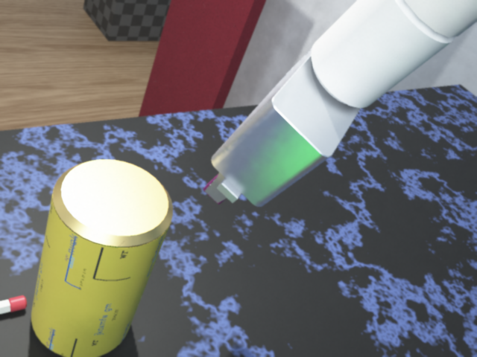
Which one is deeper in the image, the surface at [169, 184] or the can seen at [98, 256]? surface at [169, 184]
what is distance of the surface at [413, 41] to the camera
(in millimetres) 215
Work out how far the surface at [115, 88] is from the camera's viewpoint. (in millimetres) 2029
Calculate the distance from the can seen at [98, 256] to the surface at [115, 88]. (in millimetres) 1847
